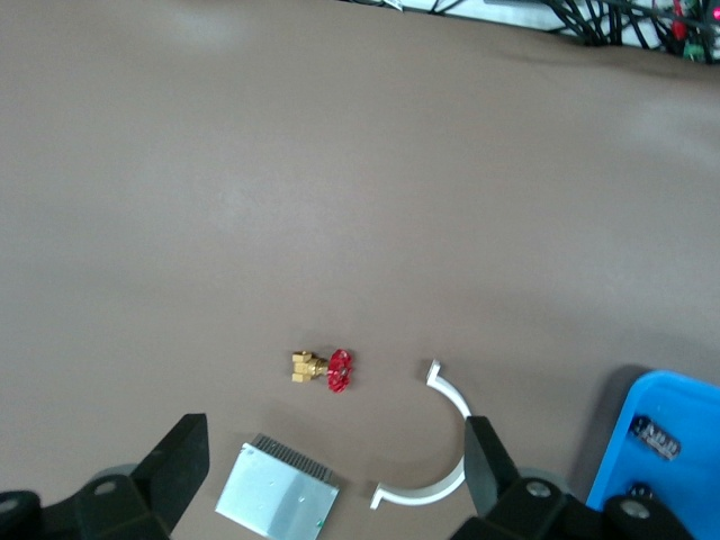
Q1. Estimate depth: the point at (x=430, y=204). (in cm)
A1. 53.8 centimeters

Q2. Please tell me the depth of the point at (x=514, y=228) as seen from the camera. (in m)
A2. 0.529 meters

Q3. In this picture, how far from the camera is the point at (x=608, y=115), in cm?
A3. 51.3 centimeters

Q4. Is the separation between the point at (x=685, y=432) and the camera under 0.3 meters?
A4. no

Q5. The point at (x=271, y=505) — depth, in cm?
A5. 53.5 centimeters

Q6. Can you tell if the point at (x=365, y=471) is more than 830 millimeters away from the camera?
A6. no

